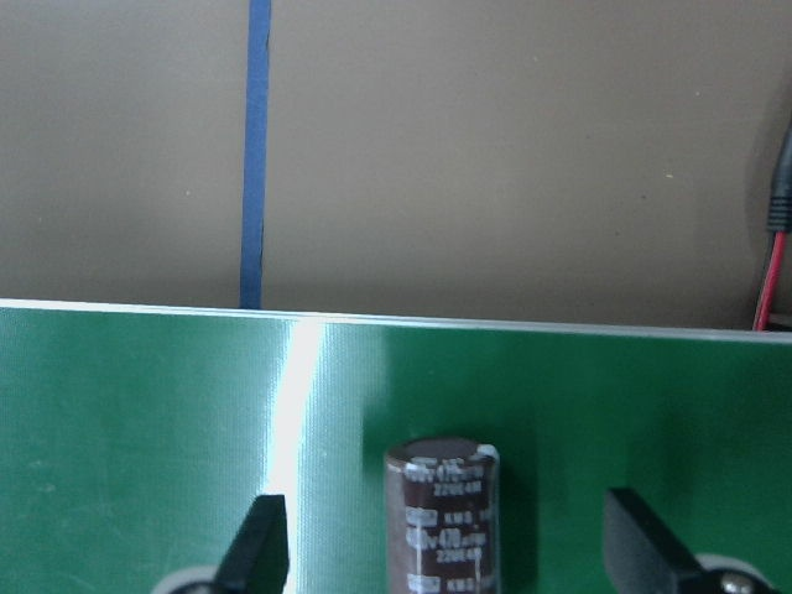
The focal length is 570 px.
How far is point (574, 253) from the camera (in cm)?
22.4
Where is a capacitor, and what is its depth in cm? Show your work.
Position in the image: (441, 479)
Opposite edges: (388, 516), (498, 515)
Apparent size = √((498 - 388)² + (516 - 515)²) = 110 px
True size ≈ 3.1 cm
Depth = focal length · true size / apparent size = 570 · 3.1 / 110 = 16.1 cm
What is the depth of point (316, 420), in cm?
18.5
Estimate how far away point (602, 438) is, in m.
0.165
